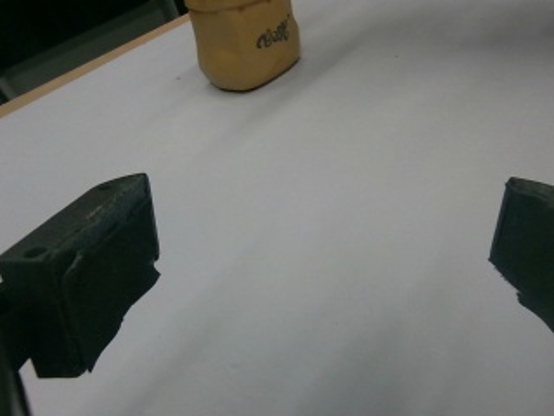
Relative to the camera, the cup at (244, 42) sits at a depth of 0.27 metres.
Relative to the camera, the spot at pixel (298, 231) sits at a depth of 0.18 metres.
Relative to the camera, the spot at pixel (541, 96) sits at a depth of 0.22 metres.
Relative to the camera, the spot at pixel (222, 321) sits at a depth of 0.16 metres.
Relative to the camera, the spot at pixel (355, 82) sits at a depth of 0.27 metres.
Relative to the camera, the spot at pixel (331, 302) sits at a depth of 0.15 metres.
